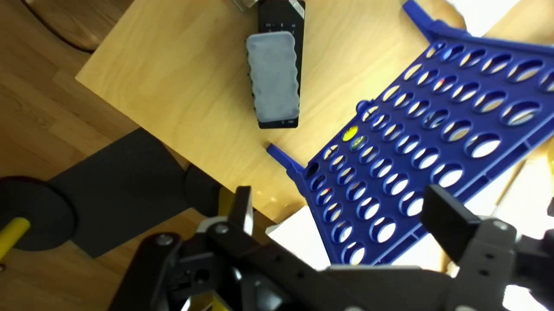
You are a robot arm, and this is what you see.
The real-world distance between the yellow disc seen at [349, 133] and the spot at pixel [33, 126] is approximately 122.0 cm.
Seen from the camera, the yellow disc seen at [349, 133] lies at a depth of 40.1 cm.
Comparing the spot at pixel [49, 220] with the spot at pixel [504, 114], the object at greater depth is the spot at pixel [49, 220].
